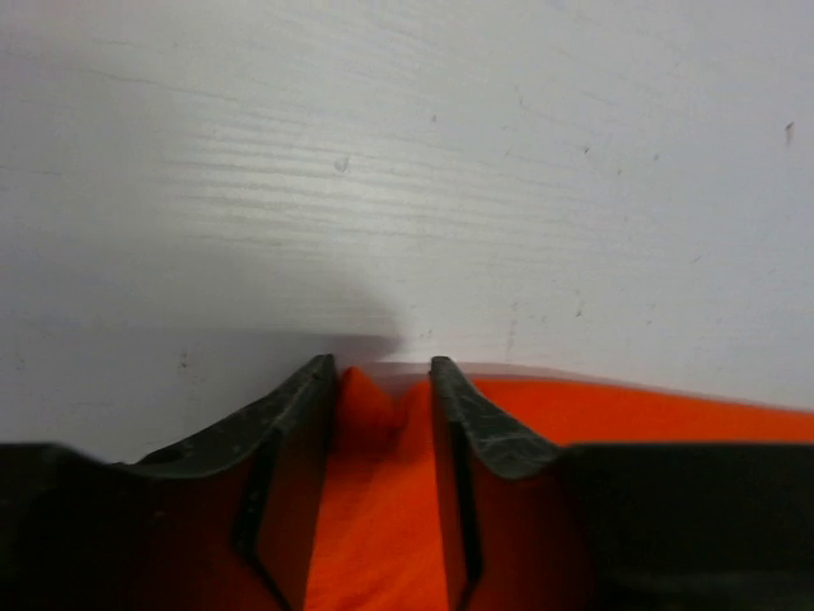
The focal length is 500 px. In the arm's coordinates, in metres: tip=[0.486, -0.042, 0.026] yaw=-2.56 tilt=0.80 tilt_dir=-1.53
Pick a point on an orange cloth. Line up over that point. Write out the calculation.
Orange cloth: pixel (377, 560)
Where the gripper would land: (366, 357)
Gap right in the picture ≈ 0.001 m
Gap up in the picture ≈ -0.073 m
Picture right, in the arm's axes = (cos(yaw), sin(yaw)) = (cos(-2.56), sin(-2.56)) = (-0.836, -0.549)
Picture up, in the arm's axes = (-sin(yaw), cos(yaw)) = (0.549, -0.836)
Move = gap right * picture right + gap up * picture up = 0.001 * (-0.836, -0.549) + (-0.073) * (0.549, -0.836) = (-0.041, 0.060) m
Goal = tip + move = (0.486, -0.042) + (-0.041, 0.060) = (0.445, 0.018) m
Length of the move = sqrt((-0.041)^2 + 0.060^2) = 0.073 m
Lined up before moving (within 0.02 m)? 0.073 >= 0.02, so no
